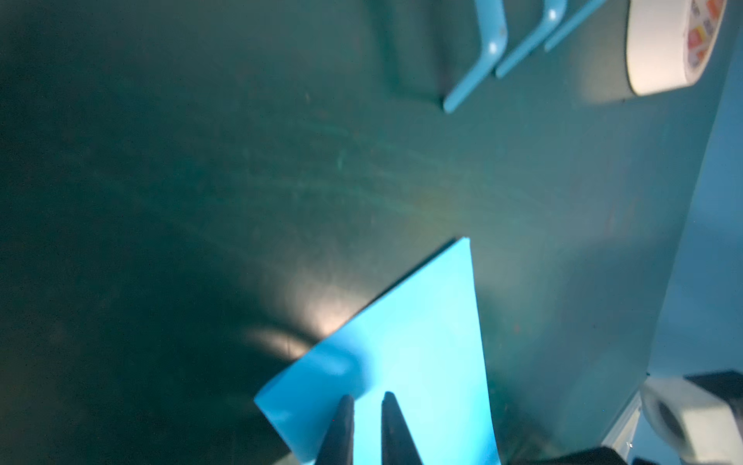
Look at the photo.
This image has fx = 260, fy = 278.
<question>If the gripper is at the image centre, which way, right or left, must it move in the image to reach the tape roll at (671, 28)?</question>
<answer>right</answer>
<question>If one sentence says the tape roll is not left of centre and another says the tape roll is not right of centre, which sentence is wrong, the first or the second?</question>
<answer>the second</answer>
